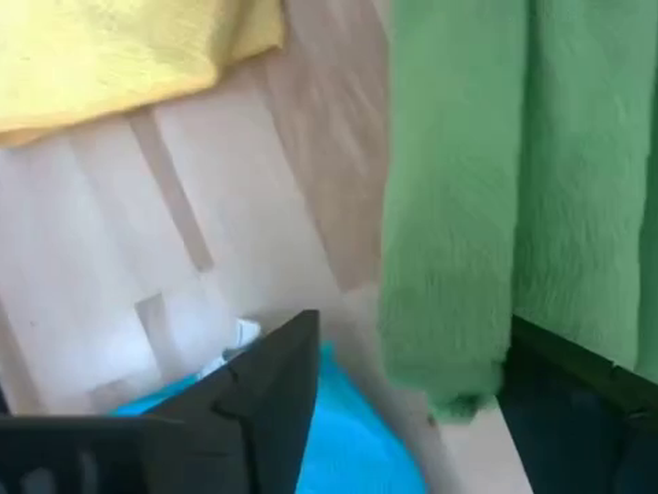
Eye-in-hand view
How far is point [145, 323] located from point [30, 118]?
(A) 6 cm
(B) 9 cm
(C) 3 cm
B
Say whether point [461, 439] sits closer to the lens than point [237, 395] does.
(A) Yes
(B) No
B
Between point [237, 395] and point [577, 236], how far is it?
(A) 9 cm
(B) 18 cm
A
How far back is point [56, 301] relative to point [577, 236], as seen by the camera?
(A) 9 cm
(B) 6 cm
A
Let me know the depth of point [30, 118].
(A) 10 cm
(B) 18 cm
B
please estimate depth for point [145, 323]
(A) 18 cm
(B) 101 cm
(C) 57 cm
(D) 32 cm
A
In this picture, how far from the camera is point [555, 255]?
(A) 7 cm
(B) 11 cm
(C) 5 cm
B
